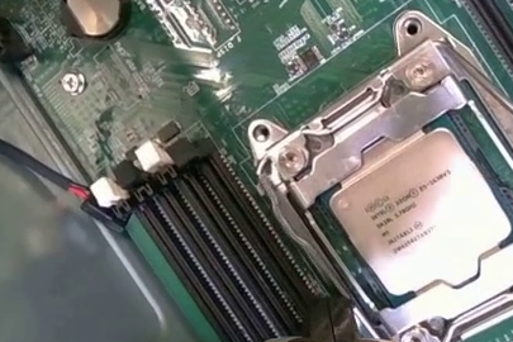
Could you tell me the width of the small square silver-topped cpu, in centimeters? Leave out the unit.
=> 4.3
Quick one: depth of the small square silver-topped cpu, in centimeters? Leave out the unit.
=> 15.0
